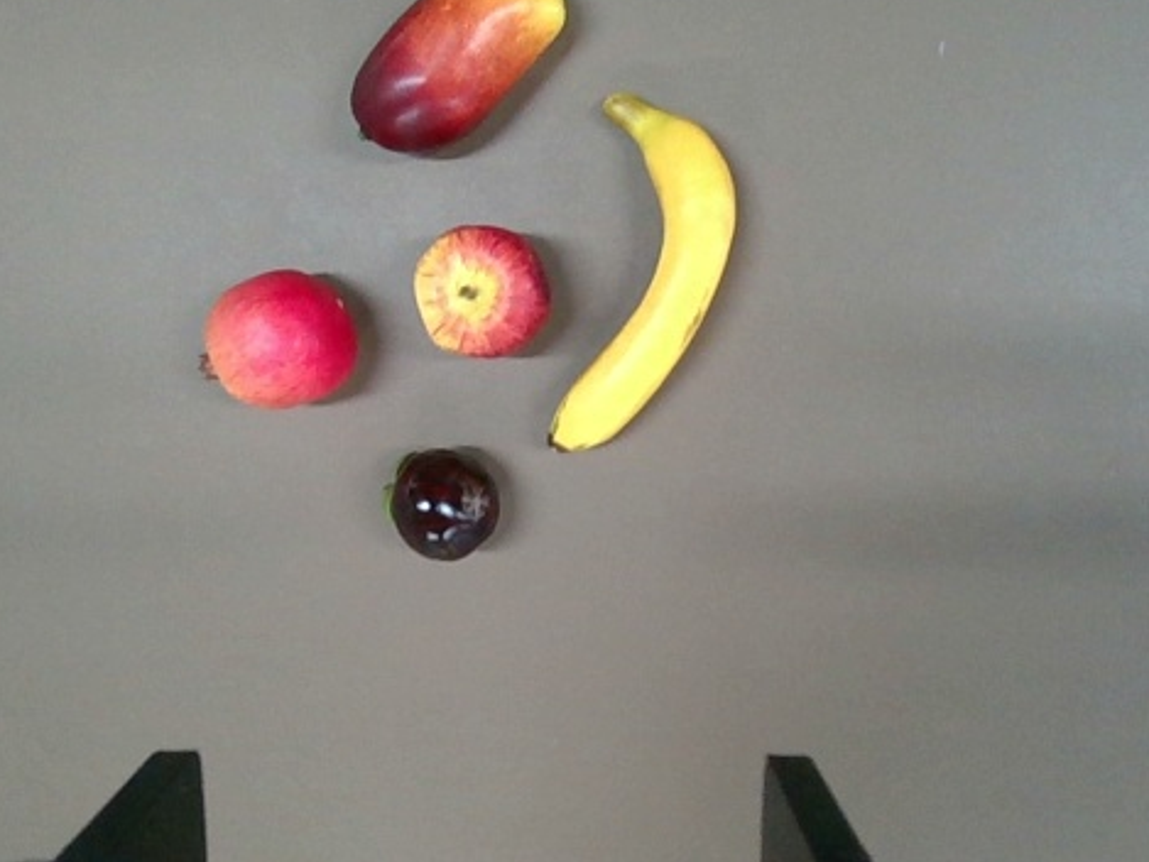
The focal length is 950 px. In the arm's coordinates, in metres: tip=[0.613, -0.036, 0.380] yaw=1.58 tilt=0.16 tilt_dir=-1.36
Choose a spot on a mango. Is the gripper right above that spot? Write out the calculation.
Mango: at (459, 52)
Going straight down, the gripper lands at: (630, 471)
Error right in the picture ≈ -0.077 m
Error up in the picture ≈ 0.218 m
Picture right, in the arm's axes = (cos(yaw), sin(yaw)) = (cos(1.58), sin(1.58)) = (-0.009, 1.000)
Picture up, in the arm's axes = (-sin(yaw), cos(yaw)) = (-1.000, -0.009)
Move = error right · picture right + error up · picture up = -0.077 · (-0.009, 1.000) + 0.218 · (-1.000, -0.009) = (-0.217, -0.079) m
New position = tip + move = (0.613, -0.036) + (-0.217, -0.079) = (0.396, -0.115) m
Length of the move = √((-0.217)² + (-0.079)²) = 0.231 m
Lined up (within 0.02 m)? 0.231 ≥ 0.02, so no
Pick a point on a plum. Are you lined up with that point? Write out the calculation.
Plum: at (449, 505)
Going straight down, the gripper lands at: (630, 471)
Error right in the picture ≈ -0.094 m
Error up in the picture ≈ -0.012 m
Picture right, in the arm's axes = (cos(yaw), sin(yaw)) = (cos(1.58), sin(1.58)) = (-0.009, 1.000)
Picture up, in the arm's axes = (-sin(yaw), cos(yaw)) = (-1.000, -0.009)
Move = error right · picture right + error up · picture up = -0.094 · (-0.009, 1.000) + (-0.012) · (-1.000, -0.009) = (0.013, -0.094) m
New position = tip + move = (0.613, -0.036) + (0.013, -0.094) = (0.626, -0.130) m
Length of the move = √(0.013² + (-0.094)²) = 0.095 m
Lined up (within 0.02 m)? 0.095 ≥ 0.02, so no
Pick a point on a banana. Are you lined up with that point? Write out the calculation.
Banana: at (660, 275)
Going straight down, the gripper lands at: (630, 471)
Error right in the picture ≈ 0.019 m
Error up in the picture ≈ 0.108 m
Picture right, in the arm's axes = (cos(yaw), sin(yaw)) = (cos(1.58), sin(1.58)) = (-0.009, 1.000)
Picture up, in the arm's axes = (-sin(yaw), cos(yaw)) = (-1.000, -0.009)
Move = error right · picture right + error up · picture up = 0.019 · (-0.009, 1.000) + 0.108 · (-1.000, -0.009) = (-0.108, 0.018) m
New position = tip + move = (0.613, -0.036) + (-0.108, 0.018) = (0.505, -0.018) m
Length of the move = √((-0.108)² + 0.018²) = 0.109 m
Lined up (within 0.02 m)? 0.109 ≥ 0.02, so no
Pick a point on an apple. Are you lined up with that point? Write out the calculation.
Apple: at (481, 287)
Going straight down, the gripper lands at: (630, 471)
Error right in the picture ≈ -0.069 m
Error up in the picture ≈ 0.103 m
Picture right, in the arm's axes = (cos(yaw), sin(yaw)) = (cos(1.58), sin(1.58)) = (-0.009, 1.000)
Picture up, in the arm's axes = (-sin(yaw), cos(yaw)) = (-1.000, -0.009)
Move = error right · picture right + error up · picture up = -0.069 · (-0.009, 1.000) + 0.103 · (-1.000, -0.009) = (-0.102, -0.070) m
New position = tip + move = (0.613, -0.036) + (-0.102, -0.070) = (0.511, -0.106) m
Length of the move = √((-0.102)² + (-0.070)²) = 0.124 m
Lined up (within 0.02 m)? 0.124 ≥ 0.02, so no
